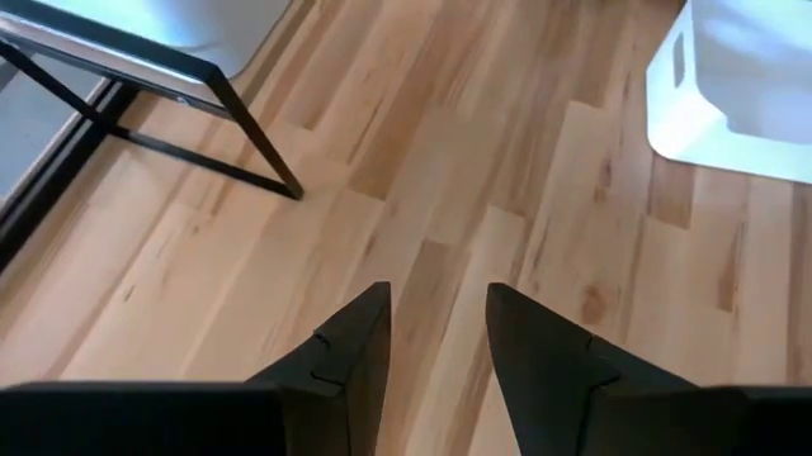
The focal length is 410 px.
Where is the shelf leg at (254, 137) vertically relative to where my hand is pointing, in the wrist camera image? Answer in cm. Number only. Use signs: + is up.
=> 2.3
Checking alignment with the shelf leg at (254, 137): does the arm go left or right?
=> left
